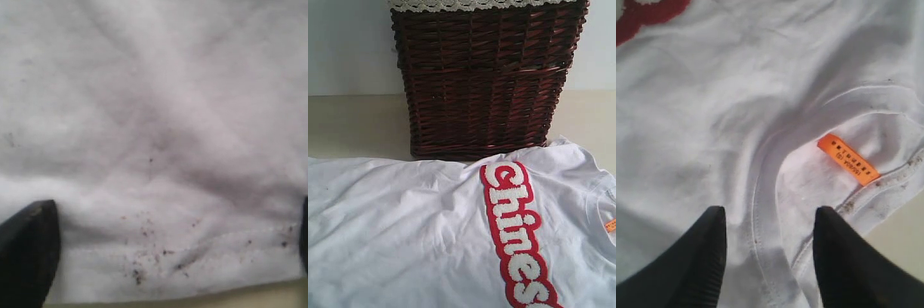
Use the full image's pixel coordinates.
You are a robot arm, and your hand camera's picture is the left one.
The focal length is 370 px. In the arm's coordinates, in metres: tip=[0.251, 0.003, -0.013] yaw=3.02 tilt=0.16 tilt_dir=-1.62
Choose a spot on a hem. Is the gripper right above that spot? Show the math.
Hem: pixel (186, 265)
Spot straight below the gripper: (181, 225)
Gap right in the picture ≈ 0.002 m
Gap up in the picture ≈ -0.013 m
Picture right, in the arm's axes = (cos(yaw), sin(yaw)) = (cos(3.02), sin(3.02)) = (-0.993, 0.121)
Picture up, in the arm's axes = (-sin(yaw), cos(yaw)) = (-0.121, -0.993)
Move = gap right * picture right + gap up * picture up = 0.002 * (-0.993, 0.121) + (-0.013) * (-0.121, -0.993) = (0.000, 0.013) m
New position = tip + move = (0.251, 0.003) + (0.000, 0.013) = (0.251, 0.016) m
Length of the move = sqrt(0.000^2 + 0.013^2) = 0.013 m
Lined up (within 0.02 m)? 0.013 < 0.02, so yes
